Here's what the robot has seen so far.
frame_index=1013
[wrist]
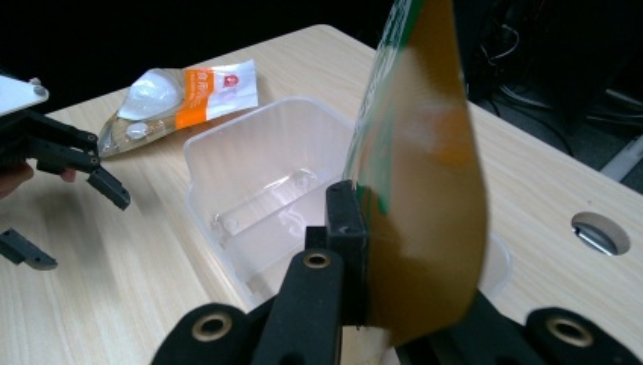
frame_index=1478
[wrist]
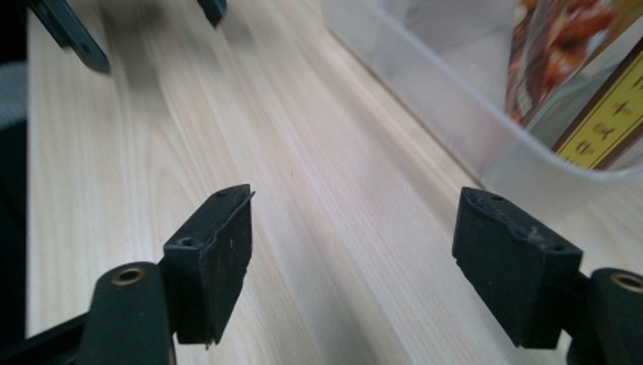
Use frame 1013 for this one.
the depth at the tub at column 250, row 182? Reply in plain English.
Close to 33.9 cm.
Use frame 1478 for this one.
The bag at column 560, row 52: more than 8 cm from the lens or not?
yes
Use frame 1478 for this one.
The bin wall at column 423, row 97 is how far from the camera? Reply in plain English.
Maybe 18.5 cm.
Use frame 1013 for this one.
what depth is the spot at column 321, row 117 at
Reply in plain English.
30.8 cm, roughly.
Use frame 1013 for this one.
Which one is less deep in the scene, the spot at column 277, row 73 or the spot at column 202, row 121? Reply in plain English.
the spot at column 202, row 121
